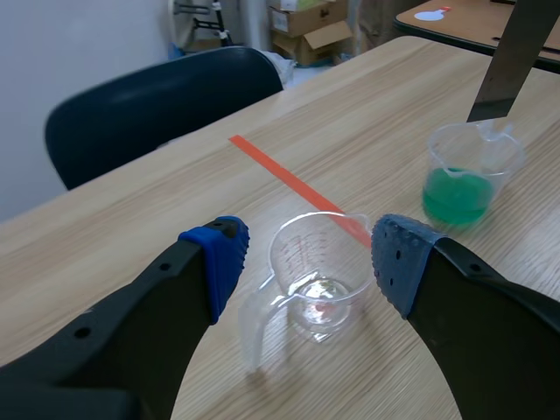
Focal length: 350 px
- lens-to-surface at x=90, y=24 distance: 44 in
- point-to-point distance the surface at x=339, y=283–the surface at x=311, y=37: 87 in
- the surface at x=63, y=300-to-surface at x=311, y=37 depth gap: 71 in
- est. distance the surface at x=270, y=262 to the surface at x=63, y=300: 10 in
